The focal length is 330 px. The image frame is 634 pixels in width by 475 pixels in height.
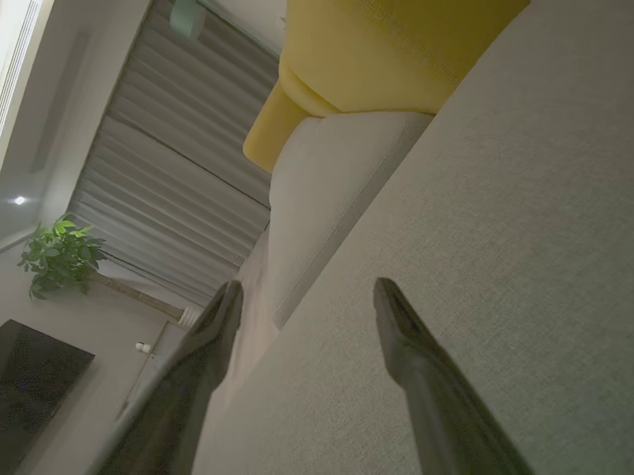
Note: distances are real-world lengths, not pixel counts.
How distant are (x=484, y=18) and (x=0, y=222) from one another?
4.448m

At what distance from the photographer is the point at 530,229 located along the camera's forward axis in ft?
0.671

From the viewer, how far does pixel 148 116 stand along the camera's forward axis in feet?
11.669

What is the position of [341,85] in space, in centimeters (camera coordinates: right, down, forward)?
(7.4, -47.5, 106.0)

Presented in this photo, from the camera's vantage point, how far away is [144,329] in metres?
3.362

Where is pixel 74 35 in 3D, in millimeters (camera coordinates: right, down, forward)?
(-2197, -1837, 2921)

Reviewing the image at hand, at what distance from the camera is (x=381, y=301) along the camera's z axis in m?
0.098

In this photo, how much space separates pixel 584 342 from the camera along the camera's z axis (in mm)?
149

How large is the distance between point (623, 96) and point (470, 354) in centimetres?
18.1

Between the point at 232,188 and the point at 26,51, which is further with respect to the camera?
the point at 232,188

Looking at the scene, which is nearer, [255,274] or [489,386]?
[489,386]

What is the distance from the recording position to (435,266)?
25.7cm

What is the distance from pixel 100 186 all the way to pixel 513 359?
4468mm

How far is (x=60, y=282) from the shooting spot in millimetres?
3100

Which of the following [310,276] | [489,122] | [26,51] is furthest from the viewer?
[26,51]

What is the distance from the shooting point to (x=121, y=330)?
3189 mm

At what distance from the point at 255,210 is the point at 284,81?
2244 mm

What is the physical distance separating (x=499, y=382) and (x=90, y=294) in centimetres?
410.2

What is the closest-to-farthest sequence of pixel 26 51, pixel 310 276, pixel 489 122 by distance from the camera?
pixel 489 122, pixel 310 276, pixel 26 51

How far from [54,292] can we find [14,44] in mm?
2164

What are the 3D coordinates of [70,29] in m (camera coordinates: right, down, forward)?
(-2.160, -1.836, 2.821)

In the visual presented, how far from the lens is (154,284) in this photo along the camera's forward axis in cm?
404.4
